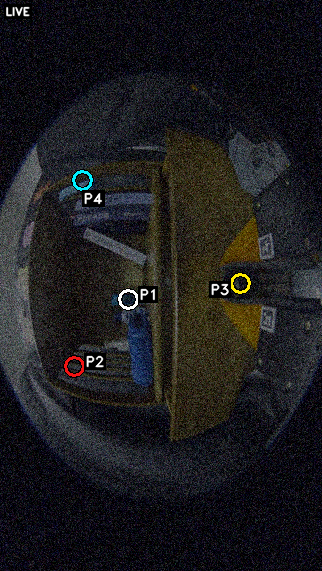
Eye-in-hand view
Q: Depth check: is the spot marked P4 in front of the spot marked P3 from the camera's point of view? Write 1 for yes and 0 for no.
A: 0
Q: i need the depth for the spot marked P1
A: 51.0 cm
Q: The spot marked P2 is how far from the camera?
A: 34.0 cm
